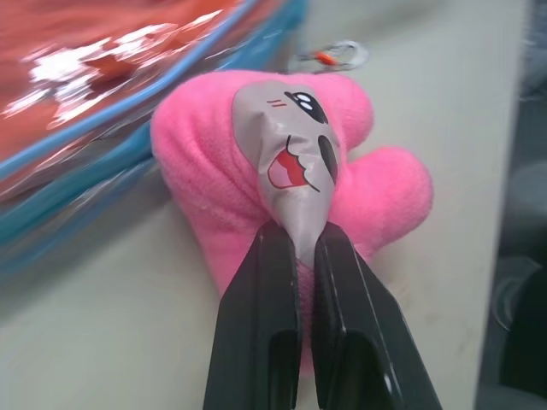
- Guess how far the point at [467, 336] is from the lens.
Options: 12 centimetres | 6 centimetres
- 12 centimetres
- In this picture, how far from the camera is the point at [238, 219]?
Options: 10 centimetres | 5 centimetres
- 10 centimetres
- The point at [499, 184] — depth?
Options: 63 centimetres | 15 centimetres | 7 centimetres | 31 centimetres
- 15 centimetres
- Work out which of the small metal clip at [334, 57] and the point at [321, 230] is closer to the camera.
Options: the small metal clip at [334, 57] | the point at [321, 230]
- the point at [321, 230]
- Checking: how far is the point at [274, 305] from my camera right now?
Options: 6 centimetres | 4 centimetres | 10 centimetres | 15 centimetres
- 6 centimetres
- how far apart the point at [191, 199] and the small metal clip at [334, 57]
Options: 27 centimetres | 57 centimetres | 13 centimetres
- 13 centimetres
- How far is the point at [191, 199] from me, looking through this camera?
Options: 6 centimetres | 11 centimetres
- 11 centimetres
